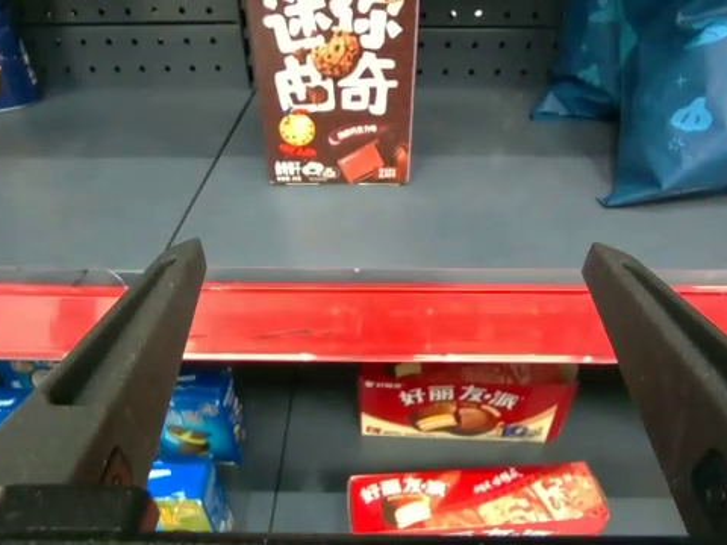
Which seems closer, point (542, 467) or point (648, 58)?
point (648, 58)

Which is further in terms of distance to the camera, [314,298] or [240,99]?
[240,99]

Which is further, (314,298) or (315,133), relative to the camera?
(315,133)

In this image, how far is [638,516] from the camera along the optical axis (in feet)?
1.910

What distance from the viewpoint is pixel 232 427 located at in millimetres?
619

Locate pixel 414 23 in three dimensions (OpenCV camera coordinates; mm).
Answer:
(30, -144, 285)

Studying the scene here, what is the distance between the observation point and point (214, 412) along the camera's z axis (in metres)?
0.580

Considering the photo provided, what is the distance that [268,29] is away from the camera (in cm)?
28.1

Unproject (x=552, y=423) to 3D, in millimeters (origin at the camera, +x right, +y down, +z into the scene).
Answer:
(240, 192, 629)

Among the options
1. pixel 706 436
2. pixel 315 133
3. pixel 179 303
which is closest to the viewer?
pixel 706 436

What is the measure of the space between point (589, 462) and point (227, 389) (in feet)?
1.521

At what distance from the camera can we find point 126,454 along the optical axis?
0.081 meters

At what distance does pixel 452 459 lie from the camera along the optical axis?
2.108 ft

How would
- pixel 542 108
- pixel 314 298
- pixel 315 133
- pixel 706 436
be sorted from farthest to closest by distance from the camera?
pixel 542 108, pixel 315 133, pixel 314 298, pixel 706 436

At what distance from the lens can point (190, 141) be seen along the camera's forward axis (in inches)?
15.67

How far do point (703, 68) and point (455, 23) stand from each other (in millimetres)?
251

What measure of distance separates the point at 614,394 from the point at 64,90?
2.539 ft

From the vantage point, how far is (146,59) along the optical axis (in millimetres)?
486

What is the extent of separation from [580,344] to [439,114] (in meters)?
0.255

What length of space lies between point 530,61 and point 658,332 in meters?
0.451

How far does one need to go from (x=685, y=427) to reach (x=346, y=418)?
0.635 metres

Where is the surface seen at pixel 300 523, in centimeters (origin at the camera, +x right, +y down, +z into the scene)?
(-7.3, 29.6, 58.6)

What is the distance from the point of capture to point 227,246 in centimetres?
28.1
